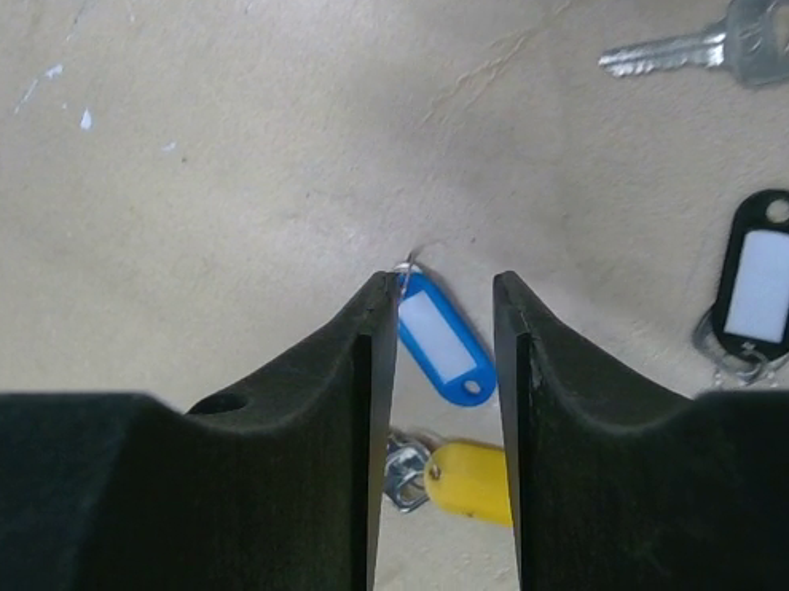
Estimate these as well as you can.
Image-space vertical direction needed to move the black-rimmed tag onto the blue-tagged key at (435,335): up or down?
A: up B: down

B

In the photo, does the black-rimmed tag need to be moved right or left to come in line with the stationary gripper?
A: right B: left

B

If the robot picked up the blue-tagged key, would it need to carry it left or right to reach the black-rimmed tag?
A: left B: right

B

